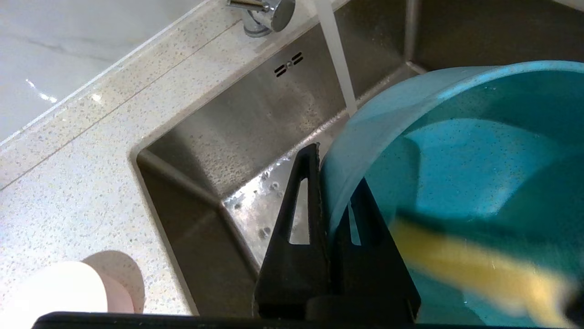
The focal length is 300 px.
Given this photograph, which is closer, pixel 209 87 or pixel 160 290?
pixel 160 290

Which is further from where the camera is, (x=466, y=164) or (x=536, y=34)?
(x=536, y=34)

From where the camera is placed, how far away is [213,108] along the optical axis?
0.41m

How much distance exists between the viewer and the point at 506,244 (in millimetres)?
152

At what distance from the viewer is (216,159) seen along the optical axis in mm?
479

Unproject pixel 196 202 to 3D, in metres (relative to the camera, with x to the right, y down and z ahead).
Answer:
(-0.154, 0.053, 0.474)

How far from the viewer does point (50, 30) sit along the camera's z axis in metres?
0.37

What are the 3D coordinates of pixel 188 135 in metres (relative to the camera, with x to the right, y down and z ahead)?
(-0.149, -0.048, 0.423)

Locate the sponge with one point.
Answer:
[479, 269]

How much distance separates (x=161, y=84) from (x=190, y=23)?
102mm

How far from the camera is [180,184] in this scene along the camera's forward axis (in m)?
0.47

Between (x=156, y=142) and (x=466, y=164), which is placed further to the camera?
(x=156, y=142)

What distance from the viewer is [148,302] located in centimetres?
29.0

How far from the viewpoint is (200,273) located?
335 mm

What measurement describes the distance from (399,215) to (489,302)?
0.06 meters

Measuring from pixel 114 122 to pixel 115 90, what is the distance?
4.9 centimetres

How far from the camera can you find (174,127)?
1.322 ft

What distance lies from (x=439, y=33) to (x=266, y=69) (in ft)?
0.96
